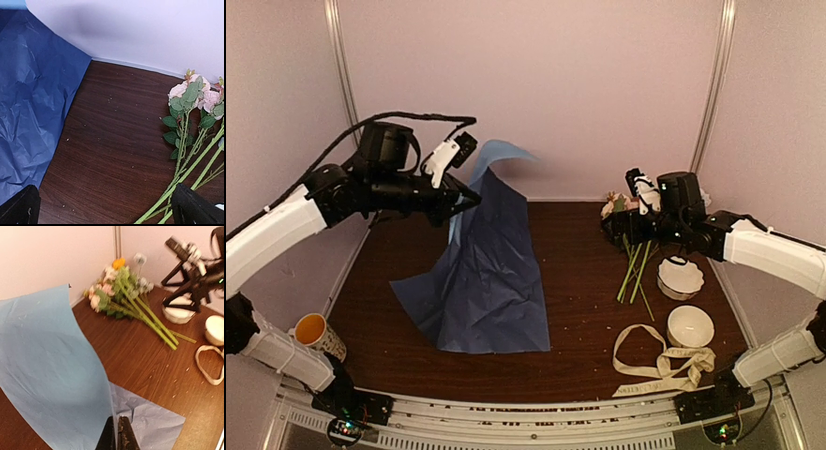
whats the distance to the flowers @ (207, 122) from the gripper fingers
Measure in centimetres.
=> About 32.2 centimeters.
